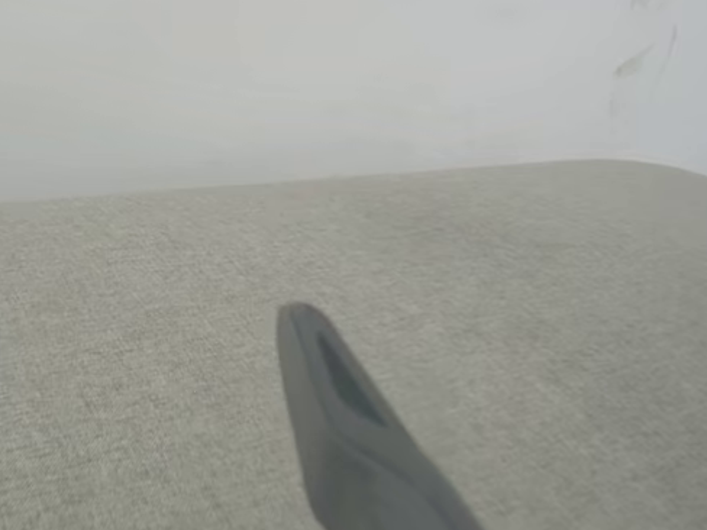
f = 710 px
So how far is pixel [58, 165] from pixel [268, 7], in centimetres? Use a full sentence.

A string stretched from pixel [58, 165] to pixel [268, 7] would measure 19.3 cm.

what is distance between pixel [635, 427] and pixel [178, 54]
Give it in centimetres. Use a full sentence.

The distance of pixel [635, 427] from pixel [178, 54] is about 37.6 cm.

Quick one: pixel [58, 165] or pixel [436, 26], which is farther out from the camera? Use a full sentence.

Between pixel [436, 26] and pixel [58, 165], the object deeper in the scene is pixel [436, 26].

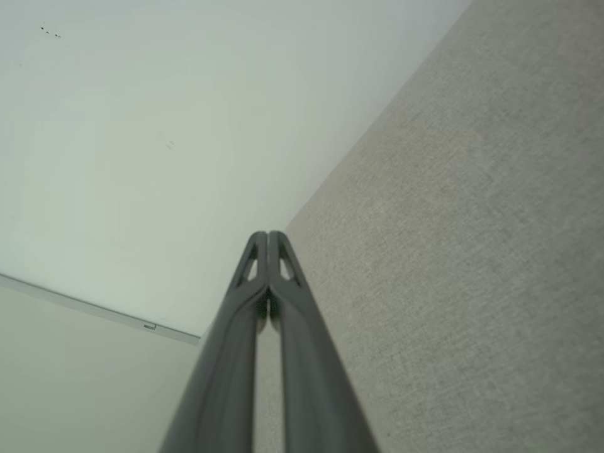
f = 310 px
So how far is pixel [70, 126] from pixel [436, 286], in centimetres? Use a full sentence.

A string stretched from pixel [70, 126] to pixel [436, 286] would measure 71.0 cm.

what is distance between pixel [177, 119] and pixel [591, 75]
Give it in centimetres. Use a full sentence.

The distance of pixel [177, 119] from pixel [591, 75] is about 57.4 cm.

Quick one: pixel [70, 126] or pixel [414, 297], which is farther out from the camera? Use a full sentence.

Between pixel [414, 297] and pixel [70, 126], the object deeper in the scene is pixel [70, 126].

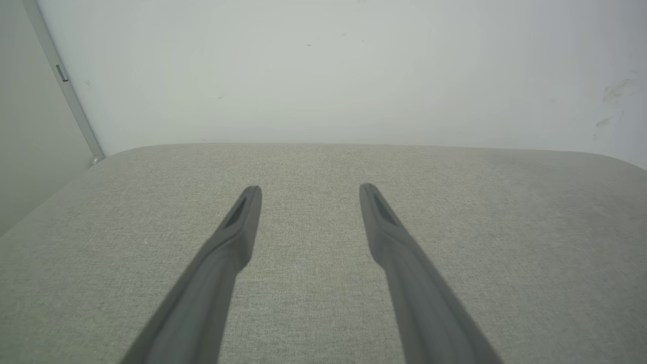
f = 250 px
So how far is pixel [273, 122] from pixel [244, 255], in centimetres? Use a full sentence.

A string stretched from pixel [273, 122] to pixel [244, 255] would measure 58.1 cm.

what is distance between pixel [200, 111] and pixel [563, 254]
Give it in centimetres. Use a full sentence.

The distance of pixel [200, 111] from pixel [563, 254] is about 71.0 cm.

Quick one: pixel [563, 254] or pixel [153, 111], which is farther out from the camera? Use a full sentence.

Between pixel [153, 111] and pixel [563, 254], the object deeper in the scene is pixel [153, 111].

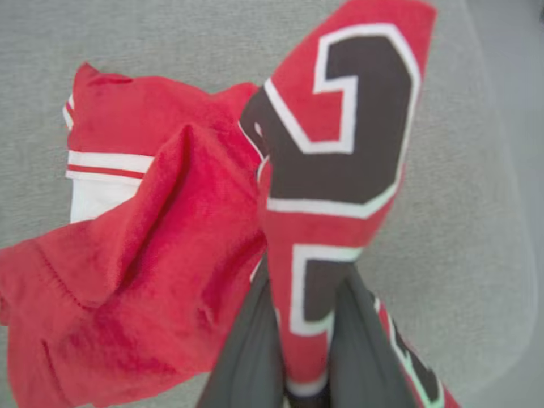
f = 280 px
So how far is pixel [468, 117] from pixel [476, 296], in centimetres? Use a full sentence.

A string stretched from pixel [468, 117] to pixel [476, 296] would measure 13.3 cm.

what is distance between pixel [143, 260] and pixel [485, 134]
Give it in centimetres. Use a full sentence.

The distance of pixel [143, 260] from pixel [485, 134] is about 25.2 cm.

